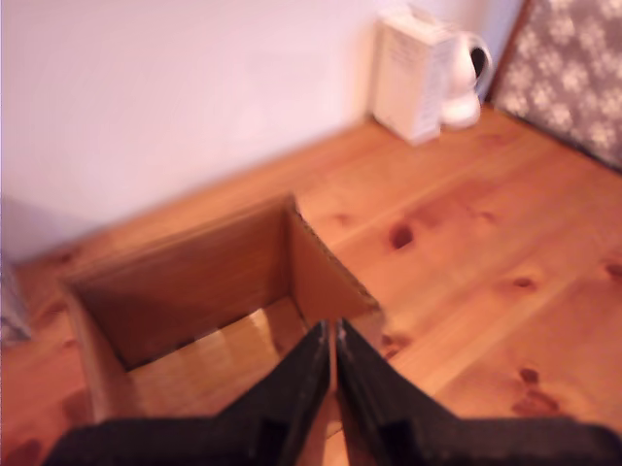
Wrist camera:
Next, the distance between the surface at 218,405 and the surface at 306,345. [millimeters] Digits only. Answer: 308
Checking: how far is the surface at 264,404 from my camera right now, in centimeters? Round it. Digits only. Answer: 8
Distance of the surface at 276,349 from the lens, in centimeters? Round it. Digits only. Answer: 42
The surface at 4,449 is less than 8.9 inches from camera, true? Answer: nope
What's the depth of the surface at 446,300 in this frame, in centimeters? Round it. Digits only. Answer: 47
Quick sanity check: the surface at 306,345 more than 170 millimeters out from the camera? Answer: nope
